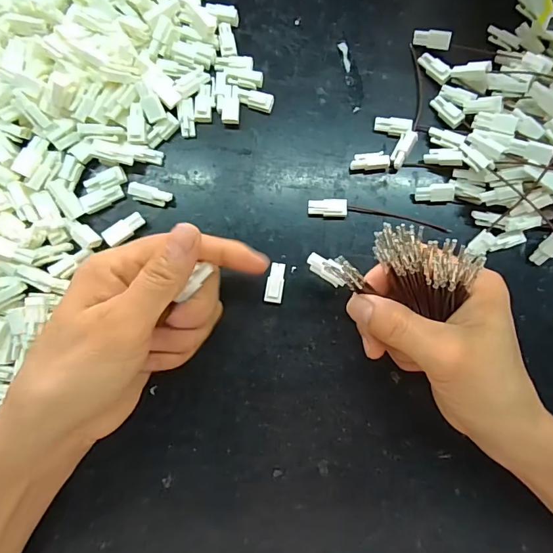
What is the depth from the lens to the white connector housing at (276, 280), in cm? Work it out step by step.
Edges: (278, 262), (272, 304)
Real size across the view: about 2.7 cm
Size in the image = sqrt((278 - 272)^2 + (304 - 262)^2) = 42 px
Focal length: about 430 px
Distance from the camera = focal length * real size / size in the image = 430 * 2.7 / 42 = 27.6 cm
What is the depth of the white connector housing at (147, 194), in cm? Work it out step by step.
Edges: (127, 188), (172, 201)
Real size across the view: about 3.0 cm
Size in the image = sqrt((172 - 127)^2 + (201 - 188)^2) = 47 px
Distance from the camera = focal length * real size / size in the image = 430 * 3.0 / 47 = 27.4 cm
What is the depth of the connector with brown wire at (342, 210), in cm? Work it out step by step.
Edges: (307, 212), (447, 230)
Real size across the view: about 9.3 cm
Size in the image = sqrt((447 - 307)^2 + (230 - 212)^2) = 141 px
Distance from the camera = focal length * real size / size in the image = 430 * 9.3 / 141 = 28.4 cm
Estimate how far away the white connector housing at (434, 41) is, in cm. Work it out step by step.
Edges: (412, 36), (450, 41)
Real size across the view: about 2.7 cm
Size in the image = sqrt((450 - 412)^2 + (41 - 36)^2) = 38 px
Distance from the camera = focal length * real size / size in the image = 430 * 2.7 / 38 = 30.6 cm
